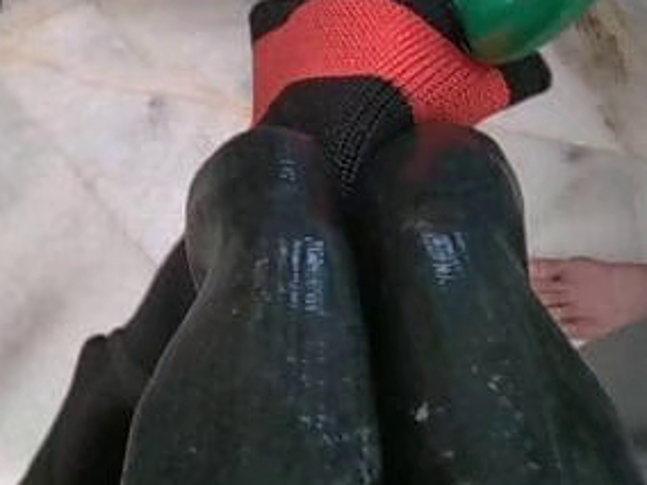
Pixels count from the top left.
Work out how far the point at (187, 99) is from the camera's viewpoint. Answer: About 38.8 inches
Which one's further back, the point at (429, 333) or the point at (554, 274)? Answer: The point at (554, 274)
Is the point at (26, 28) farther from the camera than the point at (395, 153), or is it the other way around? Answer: The point at (26, 28)
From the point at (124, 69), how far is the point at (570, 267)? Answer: About 20.4 inches
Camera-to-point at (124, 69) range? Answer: About 38.7 inches
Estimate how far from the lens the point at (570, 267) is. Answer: About 37.2 inches
